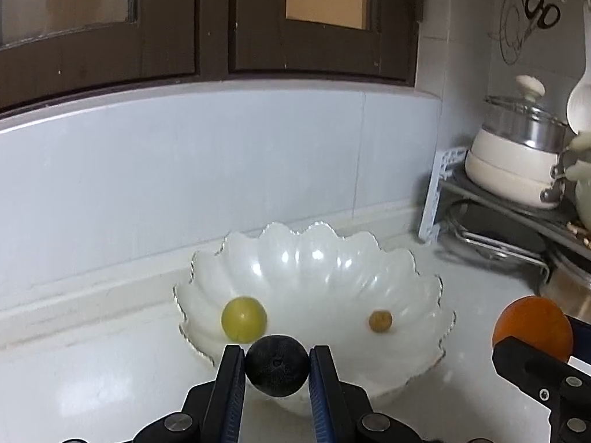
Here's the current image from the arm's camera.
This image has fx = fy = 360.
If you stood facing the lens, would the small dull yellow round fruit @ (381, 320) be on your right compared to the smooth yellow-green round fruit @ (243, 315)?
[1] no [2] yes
1
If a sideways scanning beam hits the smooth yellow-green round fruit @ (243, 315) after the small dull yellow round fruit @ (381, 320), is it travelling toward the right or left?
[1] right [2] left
2
